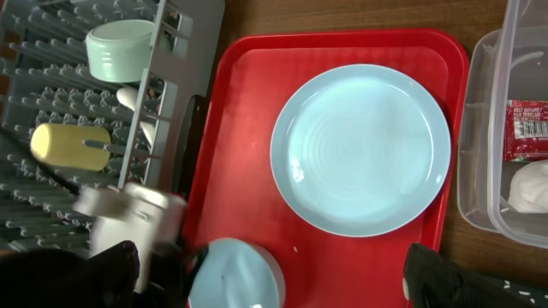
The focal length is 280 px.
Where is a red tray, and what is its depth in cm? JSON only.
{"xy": [343, 270], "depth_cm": 29.8}
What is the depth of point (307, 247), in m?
0.32
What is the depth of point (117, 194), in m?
0.22
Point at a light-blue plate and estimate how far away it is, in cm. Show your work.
Location: (360, 145)
Opposite edges: (271, 151), (450, 151)
Apparent span = 450 − 271 = 179 px
True span ≈ 18.6 cm
Distance from the camera = focal length × true span ÷ apparent span = 280 × 18.6 ÷ 179 = 29.1 cm
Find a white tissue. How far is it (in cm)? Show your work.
Location: (527, 200)
Opposite edges: (527, 164), (527, 212)
Apparent span = 212 − 164 = 48 px
True span ≈ 3.8 cm
Distance from the camera = focal length × true span ÷ apparent span = 280 × 3.8 ÷ 48 = 22.2 cm
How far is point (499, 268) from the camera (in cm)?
24.5
